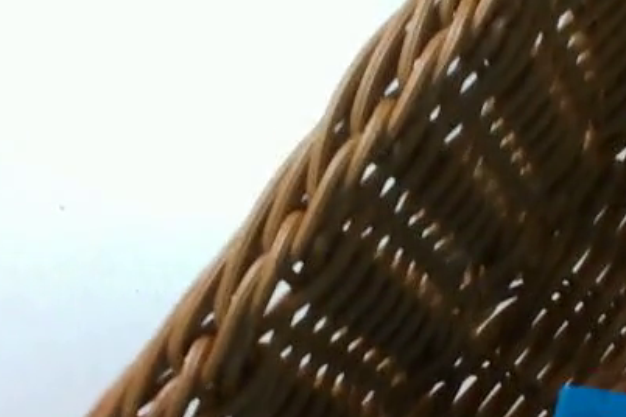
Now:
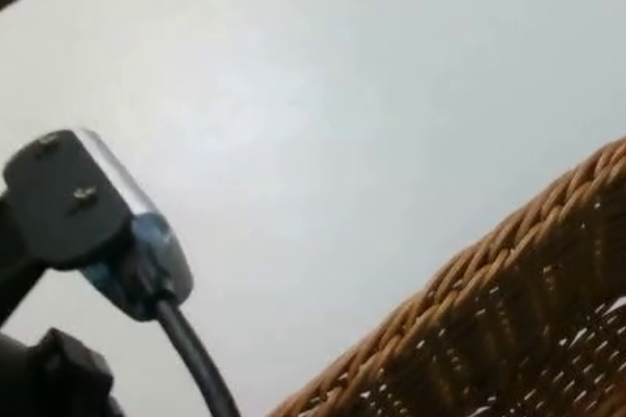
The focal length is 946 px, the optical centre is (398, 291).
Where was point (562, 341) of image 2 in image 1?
[622, 153]
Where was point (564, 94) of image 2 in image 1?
out of view
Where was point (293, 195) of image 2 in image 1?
[191, 39]
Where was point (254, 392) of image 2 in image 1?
hidden
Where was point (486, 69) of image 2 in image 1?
out of view
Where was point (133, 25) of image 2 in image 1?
out of view
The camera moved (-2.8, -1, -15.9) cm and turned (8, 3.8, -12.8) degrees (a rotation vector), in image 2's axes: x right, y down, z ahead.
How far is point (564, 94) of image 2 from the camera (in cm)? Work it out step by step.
In image 1: out of view, so can't triangulate
Depth by eye ≈ 55.2 cm
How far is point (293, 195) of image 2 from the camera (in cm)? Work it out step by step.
In image 1: (191, 39)
Lens distortion: small
Without the rotation = (191, 39) rotated by (-8, -3.8, 12.8) degrees = (178, 127)
Shift in x = 178 - 293 = -115 px
Pixels from centre = 178 - 398 = -220 px
Depth = (focal length × move right - pixels from centre × move ahead) / shift = (946 × (-2.8) - (-220) × (-15.9)) / (-115) = (-2648.8 - 3498) / (-115) = -6146.8 / (-115) = 53.5 cm
